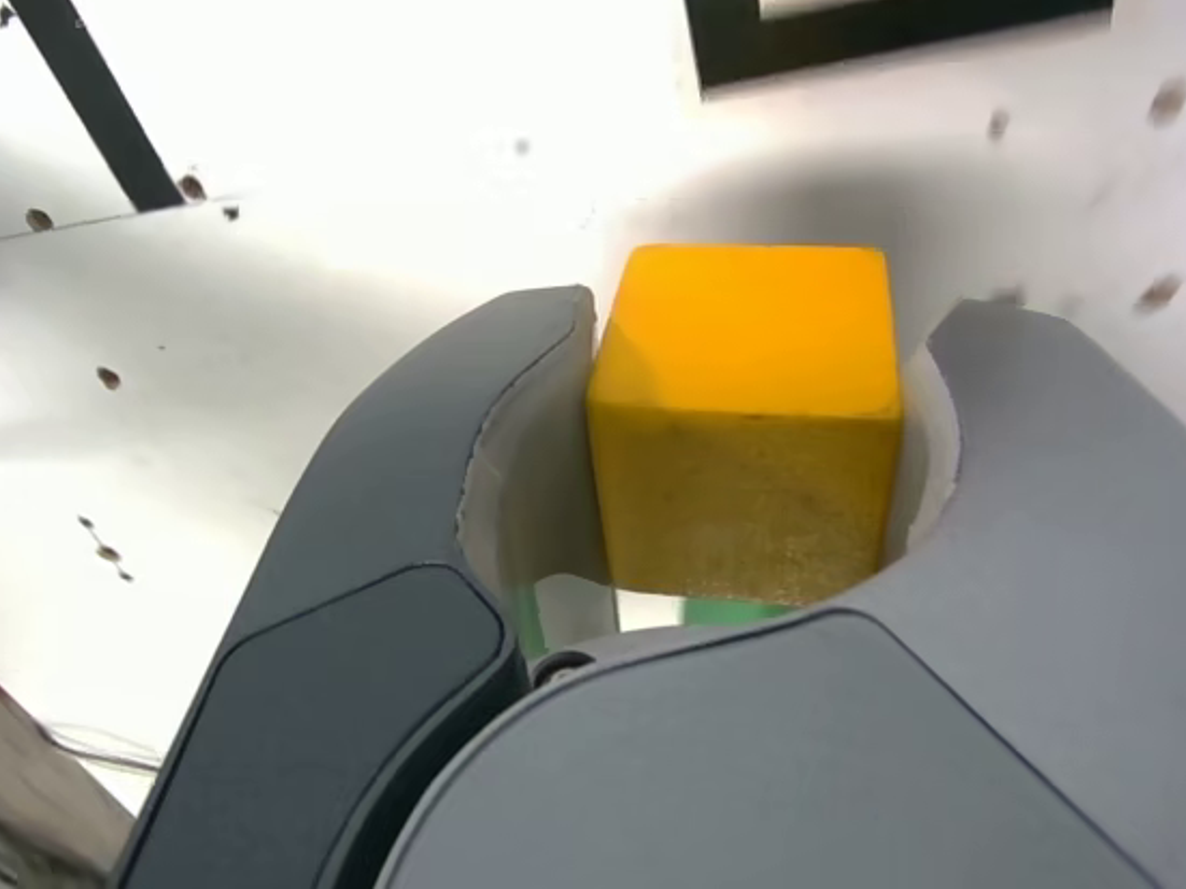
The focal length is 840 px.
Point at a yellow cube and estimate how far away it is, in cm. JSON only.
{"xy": [743, 517], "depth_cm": 11.3}
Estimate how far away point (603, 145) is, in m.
0.235
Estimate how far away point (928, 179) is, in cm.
22.6
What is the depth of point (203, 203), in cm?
27.0
